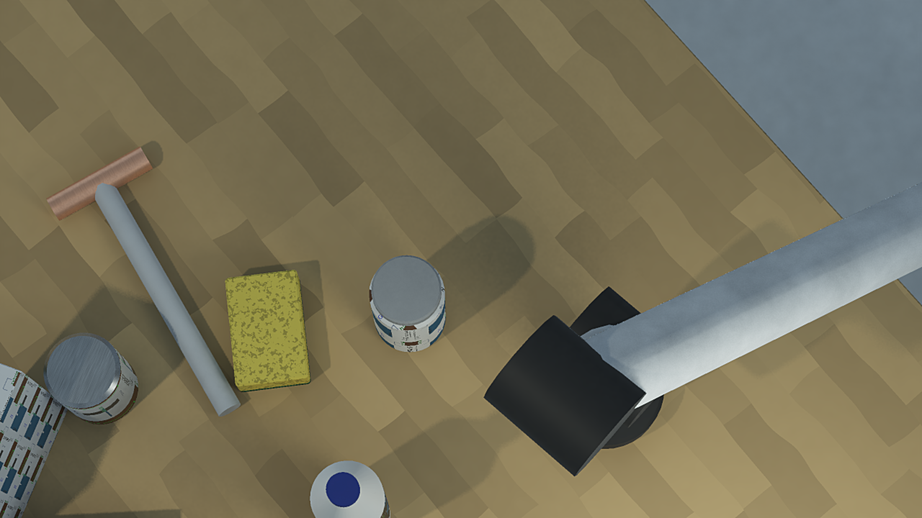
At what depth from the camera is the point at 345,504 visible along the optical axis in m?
1.643

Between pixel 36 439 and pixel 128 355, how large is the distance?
0.455 ft

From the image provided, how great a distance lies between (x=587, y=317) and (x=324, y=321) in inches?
13.69

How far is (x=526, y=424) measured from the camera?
4.833 feet

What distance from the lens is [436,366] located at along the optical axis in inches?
74.56

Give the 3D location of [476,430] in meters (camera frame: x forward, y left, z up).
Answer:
(1.878, -0.016, -0.174)

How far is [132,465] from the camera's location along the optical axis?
6.134 feet

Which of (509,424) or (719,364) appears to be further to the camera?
(509,424)

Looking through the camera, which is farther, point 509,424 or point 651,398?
point 509,424

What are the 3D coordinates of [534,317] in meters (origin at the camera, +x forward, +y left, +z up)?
(1.906, -0.076, -0.060)

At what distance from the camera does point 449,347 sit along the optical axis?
1.898 meters

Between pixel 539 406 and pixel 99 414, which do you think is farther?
pixel 99 414

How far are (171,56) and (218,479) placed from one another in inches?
17.92

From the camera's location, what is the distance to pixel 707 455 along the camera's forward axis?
1872 millimetres

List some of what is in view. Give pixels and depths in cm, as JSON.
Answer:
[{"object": "jar", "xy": [408, 303], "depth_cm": 177.2}, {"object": "sponge", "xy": [267, 331], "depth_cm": 186.5}]

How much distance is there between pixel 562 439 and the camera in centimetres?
146.0

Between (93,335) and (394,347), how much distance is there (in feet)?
0.991

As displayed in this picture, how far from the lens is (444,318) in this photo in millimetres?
1862
